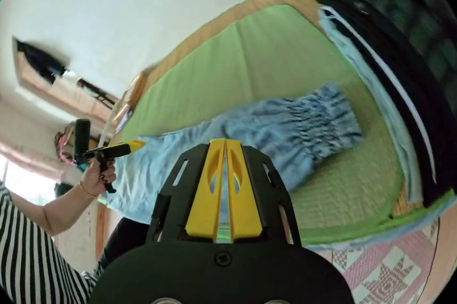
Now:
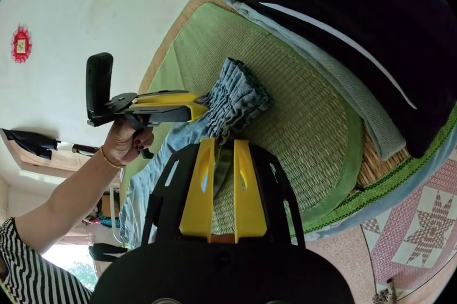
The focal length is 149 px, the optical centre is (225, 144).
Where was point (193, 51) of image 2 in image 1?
[265, 42]
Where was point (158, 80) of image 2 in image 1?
[205, 53]
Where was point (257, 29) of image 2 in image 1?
[347, 65]
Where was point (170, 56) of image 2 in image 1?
[229, 35]
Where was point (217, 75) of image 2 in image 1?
[298, 83]
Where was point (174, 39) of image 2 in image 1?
[237, 21]
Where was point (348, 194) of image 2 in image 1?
[382, 218]
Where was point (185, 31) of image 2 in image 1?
[254, 19]
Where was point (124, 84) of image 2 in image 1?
[159, 40]
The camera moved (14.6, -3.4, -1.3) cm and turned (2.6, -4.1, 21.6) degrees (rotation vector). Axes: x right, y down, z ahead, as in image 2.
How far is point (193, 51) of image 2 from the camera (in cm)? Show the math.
In image 1: (265, 42)
Lens distortion: too large to triangulate
Estimated depth ≈ 46.1 cm
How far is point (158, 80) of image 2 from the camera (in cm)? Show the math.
In image 1: (205, 53)
Lens distortion: too large to triangulate
Estimated depth ≈ 69.9 cm
